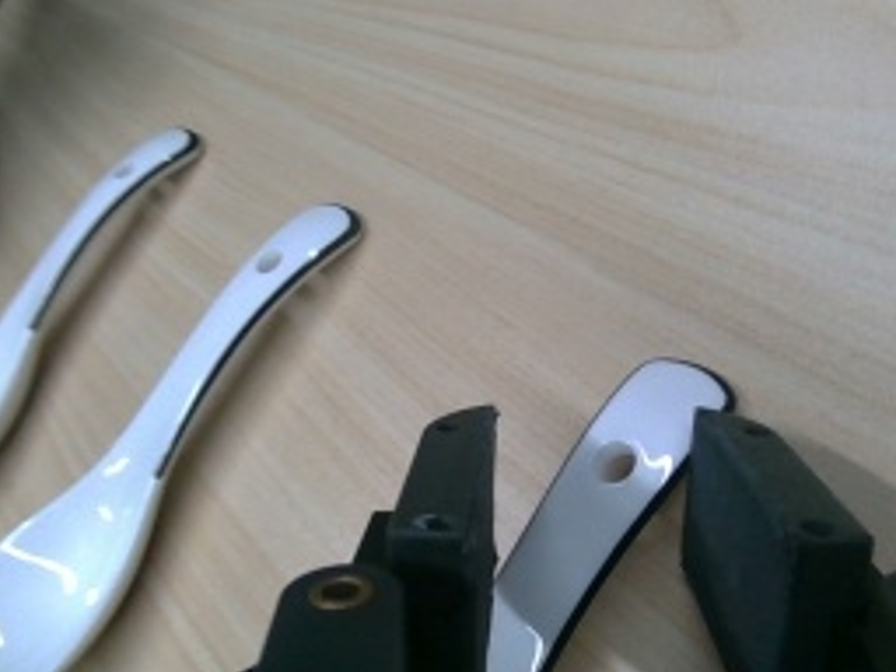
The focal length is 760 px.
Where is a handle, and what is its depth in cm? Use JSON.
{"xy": [320, 232], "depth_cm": 16.3}
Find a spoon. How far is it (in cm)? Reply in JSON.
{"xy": [15, 617], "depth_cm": 16.1}
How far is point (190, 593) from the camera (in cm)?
15.6
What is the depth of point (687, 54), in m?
0.140
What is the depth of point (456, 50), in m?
0.172
